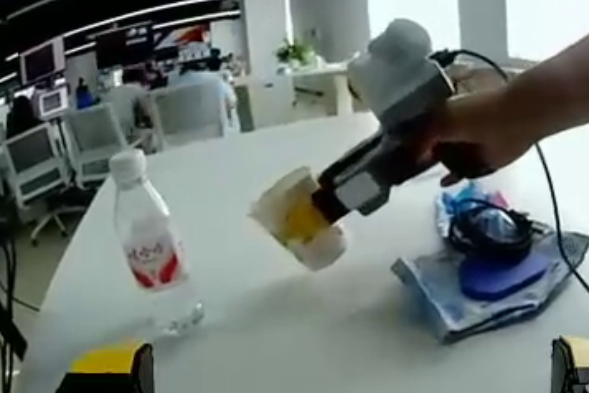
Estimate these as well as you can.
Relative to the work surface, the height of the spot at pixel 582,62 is 228 mm.
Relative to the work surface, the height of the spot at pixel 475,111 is 183 mm.
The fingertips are 137 mm off the work surface.
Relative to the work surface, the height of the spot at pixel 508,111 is 185 mm.
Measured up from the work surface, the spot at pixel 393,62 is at 219 mm.
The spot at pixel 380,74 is 210 mm above the work surface.
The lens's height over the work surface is 235 mm.
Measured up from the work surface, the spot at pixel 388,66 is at 216 mm.
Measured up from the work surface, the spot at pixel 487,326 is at 0 mm.
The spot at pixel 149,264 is 88 mm above the work surface.
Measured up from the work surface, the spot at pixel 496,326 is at 0 mm.
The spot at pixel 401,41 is 235 mm above the work surface.
